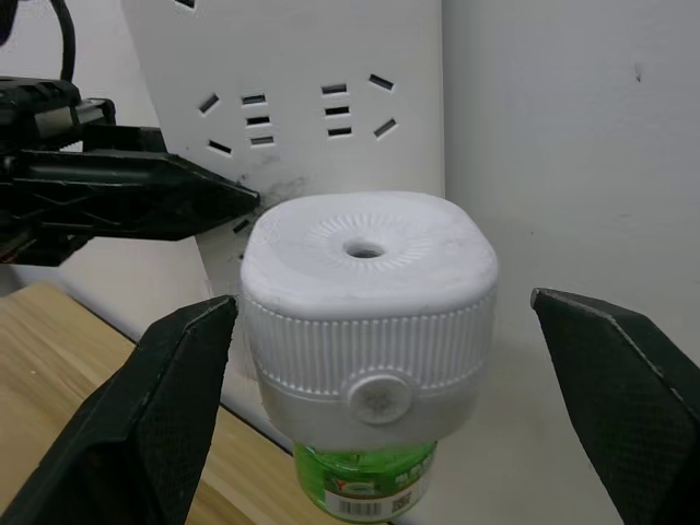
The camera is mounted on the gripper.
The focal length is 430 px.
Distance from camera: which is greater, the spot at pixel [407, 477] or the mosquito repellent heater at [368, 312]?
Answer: spot at pixel [407, 477]
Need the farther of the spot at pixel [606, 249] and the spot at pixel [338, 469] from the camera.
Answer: spot at pixel [606, 249]
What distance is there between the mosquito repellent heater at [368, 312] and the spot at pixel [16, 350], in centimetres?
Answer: 53.5
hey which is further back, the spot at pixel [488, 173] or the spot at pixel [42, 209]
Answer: spot at pixel [488, 173]
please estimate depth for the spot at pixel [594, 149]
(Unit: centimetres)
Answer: 15.2
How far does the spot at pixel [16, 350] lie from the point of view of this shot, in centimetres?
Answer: 45.8
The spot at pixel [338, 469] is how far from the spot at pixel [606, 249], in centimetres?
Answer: 13.1
